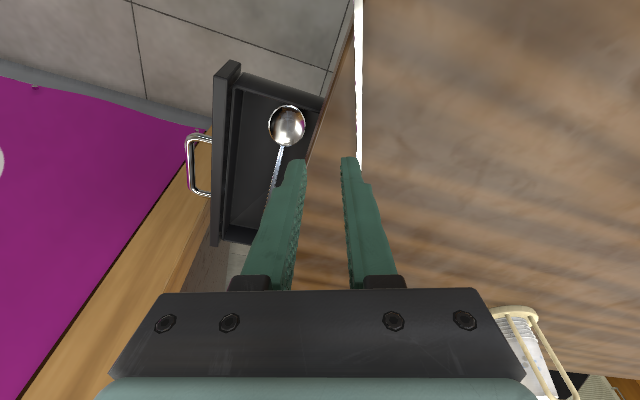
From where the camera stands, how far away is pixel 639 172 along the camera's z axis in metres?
0.224

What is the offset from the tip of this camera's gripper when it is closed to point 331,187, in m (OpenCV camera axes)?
(0.009, 0.008, 0.073)

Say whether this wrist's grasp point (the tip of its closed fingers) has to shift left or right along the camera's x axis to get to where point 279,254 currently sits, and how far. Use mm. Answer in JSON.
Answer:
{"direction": "left", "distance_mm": 17}

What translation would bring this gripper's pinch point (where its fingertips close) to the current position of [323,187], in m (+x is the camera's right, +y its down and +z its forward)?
(0.001, 0.008, 0.073)

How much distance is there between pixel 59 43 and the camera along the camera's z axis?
79.5 cm

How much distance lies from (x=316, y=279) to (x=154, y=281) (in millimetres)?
342

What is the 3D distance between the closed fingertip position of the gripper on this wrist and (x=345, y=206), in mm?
54

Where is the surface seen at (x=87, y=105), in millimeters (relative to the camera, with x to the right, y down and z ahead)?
(-724, -294, 776)

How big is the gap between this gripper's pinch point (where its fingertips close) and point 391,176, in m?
0.090

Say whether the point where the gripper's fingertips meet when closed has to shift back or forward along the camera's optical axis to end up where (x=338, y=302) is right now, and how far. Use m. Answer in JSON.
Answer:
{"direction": "back", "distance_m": 0.107}

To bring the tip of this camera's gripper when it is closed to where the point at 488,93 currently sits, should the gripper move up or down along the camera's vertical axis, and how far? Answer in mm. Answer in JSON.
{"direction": "up", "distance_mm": 56}

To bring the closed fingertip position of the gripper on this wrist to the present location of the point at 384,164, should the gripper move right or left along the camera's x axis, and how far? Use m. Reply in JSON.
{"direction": "right", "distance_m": 0.055}

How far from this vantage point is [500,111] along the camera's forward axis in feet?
0.613

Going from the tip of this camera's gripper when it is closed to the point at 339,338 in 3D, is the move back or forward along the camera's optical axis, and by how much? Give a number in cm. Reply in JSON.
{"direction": "back", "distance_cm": 11.5}

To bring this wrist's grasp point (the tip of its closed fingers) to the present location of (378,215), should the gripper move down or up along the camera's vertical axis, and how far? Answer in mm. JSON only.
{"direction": "down", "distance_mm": 27}

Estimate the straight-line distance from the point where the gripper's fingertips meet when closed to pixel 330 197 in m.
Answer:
0.084

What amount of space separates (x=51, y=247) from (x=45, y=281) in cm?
7.3

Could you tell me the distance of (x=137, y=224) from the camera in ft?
1.856

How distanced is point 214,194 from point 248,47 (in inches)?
27.24

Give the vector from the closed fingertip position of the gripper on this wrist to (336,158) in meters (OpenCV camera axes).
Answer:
(0.012, -0.016, 0.050)
